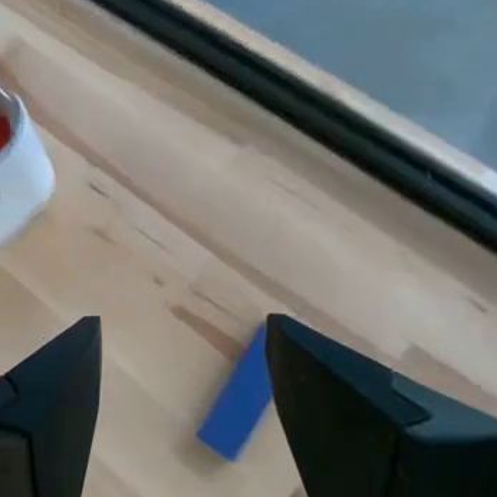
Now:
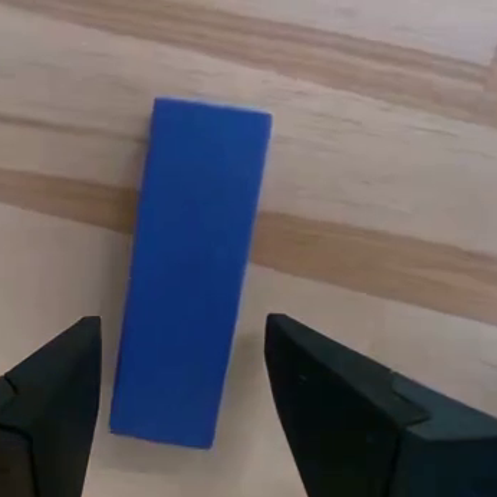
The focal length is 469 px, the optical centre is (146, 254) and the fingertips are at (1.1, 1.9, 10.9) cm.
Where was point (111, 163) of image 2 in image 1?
[240, 333]
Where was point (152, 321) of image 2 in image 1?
[234, 396]
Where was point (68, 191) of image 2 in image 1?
[218, 335]
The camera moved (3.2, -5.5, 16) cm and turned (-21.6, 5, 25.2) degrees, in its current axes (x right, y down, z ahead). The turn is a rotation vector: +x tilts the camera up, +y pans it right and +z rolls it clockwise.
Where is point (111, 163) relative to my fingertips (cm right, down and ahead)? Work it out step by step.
Match in image 1: (240, 333)
Lens distortion: small
Corrected for the turn = (240, 333) rotated by (21.6, -5, -25.2) degrees = (186, 120)
Disparity in x = 186 - 111 = 75 px
Pixels from centre = 186 - 146 = 40 px
Depth = (focal length * move right - pixels from centre * move ahead) / disparity = (469 * 3.2 - 40 * 16) / 75 = (1500.8 - 640) / 75 = 860.8 / 75 = 11.5 cm
Right of the camera = (x - centre x) * depth / focal length = (111 - 146) * 11.5 / 469 = -0.9 cm
Down from the camera = (y - centre y) * depth / focal length = (163 - 254) * 11.5 / 469 = -2.2 cm
Offset = (right, down, depth) - fingertips = (-0.9, -2.2, 11.5) - (1.1, 1.9, 10.9) = (-2.0, -4.1, 0.6) cm
If I closed now, would that point be between the fingertips? no
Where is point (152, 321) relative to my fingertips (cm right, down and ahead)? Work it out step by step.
Match in image 1: (234, 396)
Lens distortion: small
Corrected for the turn = (234, 396) rotated by (21.6, -5, -25.2) degrees = (203, 180)
Disparity in y = 180 - 321 = -141 px
Pixels from centre = 180 - 254 = -74 px
Depth = (focal length * move down - pixels from centre * move ahead) / disparity = (469 * (-5.5) - (-74) * 16) / (-141) = (-2579.5 - (-1184)) / (-141) = -1395.5 / (-141) = 9.9 cm
Right of the camera = (x - centre x) * depth / focal length = (152 - 146) * 9.9 / 469 = 0.1 cm
Down from the camera = (y - centre y) * depth / focal length = (321 - 254) * 9.9 / 469 = 1.4 cm
Offset = (right, down, depth) - fingertips = (0.1, 1.4, 9.9) - (1.1, 1.9, 10.9) = (-1.0, -0.5, -1.0) cm
If I closed now, would that point be between the fingertips? yes
